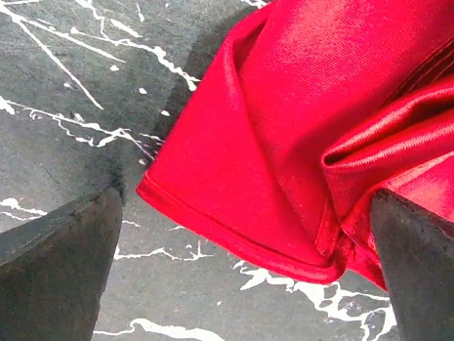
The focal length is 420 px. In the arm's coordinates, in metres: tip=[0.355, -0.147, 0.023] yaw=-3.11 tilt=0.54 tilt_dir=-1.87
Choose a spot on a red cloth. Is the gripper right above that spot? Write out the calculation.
Red cloth: pixel (346, 105)
Where the gripper would land: (244, 193)
Gap right in the image: about 0.033 m
Gap up in the image: about 0.032 m
Image right, in the arm's axes = (cos(yaw), sin(yaw)) = (cos(-3.11), sin(-3.11)) = (-1.000, -0.032)
Image up, in the arm's axes = (-sin(yaw), cos(yaw)) = (0.032, -1.000)
Move = gap right * image right + gap up * image up = 0.033 * (-1.000, -0.032) + 0.032 * (0.032, -1.000) = (-0.032, -0.033) m
Target = tip + move = (0.355, -0.147) + (-0.032, -0.033) = (0.323, -0.180) m
Length of the move = sqrt((-0.032)^2 + (-0.033)^2) = 0.046 m
Lined up (within 0.02 m)? 0.046 >= 0.02, so no
